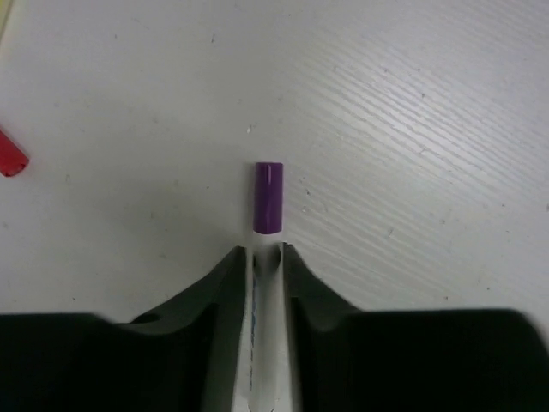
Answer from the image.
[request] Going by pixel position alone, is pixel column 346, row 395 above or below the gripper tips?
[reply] Below
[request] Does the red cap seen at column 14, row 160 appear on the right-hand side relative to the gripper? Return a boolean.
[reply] False
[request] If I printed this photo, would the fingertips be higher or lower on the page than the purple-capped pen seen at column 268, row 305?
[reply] Higher
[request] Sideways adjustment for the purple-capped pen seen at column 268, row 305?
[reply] Right by 0.001 m
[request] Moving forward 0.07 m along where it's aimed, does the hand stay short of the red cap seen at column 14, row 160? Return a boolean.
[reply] False
